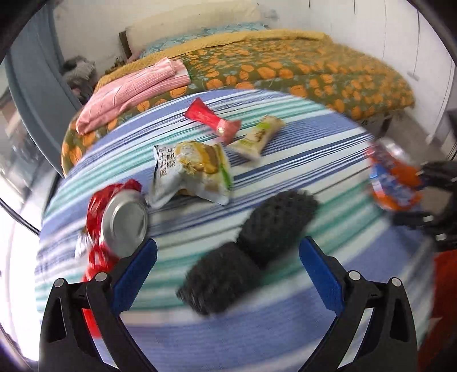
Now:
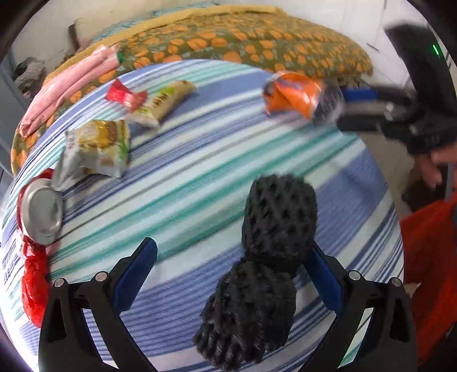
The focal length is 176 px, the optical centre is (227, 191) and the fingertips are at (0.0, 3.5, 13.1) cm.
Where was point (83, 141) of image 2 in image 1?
[187, 163]
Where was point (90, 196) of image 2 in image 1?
[185, 217]
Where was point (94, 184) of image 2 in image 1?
[189, 206]
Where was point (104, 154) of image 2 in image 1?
[210, 180]
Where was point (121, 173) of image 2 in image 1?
[228, 201]
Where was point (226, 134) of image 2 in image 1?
[320, 177]
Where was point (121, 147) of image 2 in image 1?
[224, 175]
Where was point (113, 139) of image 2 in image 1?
[217, 165]
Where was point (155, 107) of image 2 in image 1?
[257, 141]
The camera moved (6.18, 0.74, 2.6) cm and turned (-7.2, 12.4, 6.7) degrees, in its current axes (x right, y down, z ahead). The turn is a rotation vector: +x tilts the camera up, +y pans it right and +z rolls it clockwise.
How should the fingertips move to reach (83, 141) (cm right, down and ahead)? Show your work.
In image 1: (187, 163)
Lens distortion: too large to triangulate
Depth ~ 12.0 cm
Right of the camera ~ -13.8 cm
Down from the camera ~ -4.8 cm
Offset = (right, down, depth) - fingertips = (-13.8, -4.8, 12.0) - (0.0, 3.5, 13.1) = (-13.8, -8.3, -1.1) cm
If I closed now, would that point be between the fingertips? no
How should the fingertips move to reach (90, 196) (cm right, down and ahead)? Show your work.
In image 1: (185, 217)
Lens distortion: too large to triangulate
Depth ~ 13.9 cm
Right of the camera ~ -14.1 cm
Down from the camera ~ 0.5 cm
Offset = (right, down, depth) - fingertips = (-14.1, 0.5, 13.9) - (0.0, 3.5, 13.1) = (-14.1, -3.0, 0.8) cm
If I closed now, would that point be between the fingertips? no
